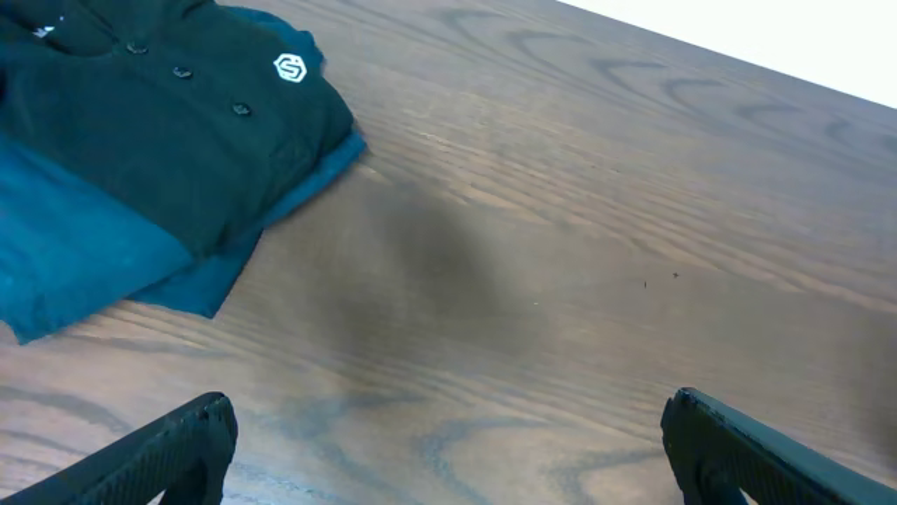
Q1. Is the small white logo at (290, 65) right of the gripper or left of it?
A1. For the small white logo at (290, 65), it's left.

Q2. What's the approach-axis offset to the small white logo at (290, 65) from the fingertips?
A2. About 28.4 centimetres, forward only.

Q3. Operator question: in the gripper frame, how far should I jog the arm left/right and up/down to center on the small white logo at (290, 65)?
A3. Go 11.7 centimetres left and 5.0 centimetres up.

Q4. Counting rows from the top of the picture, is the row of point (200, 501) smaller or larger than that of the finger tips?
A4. The row number is larger for point (200, 501).

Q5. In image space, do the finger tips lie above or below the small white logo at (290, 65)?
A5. In the photo, the finger tips are below the small white logo at (290, 65).

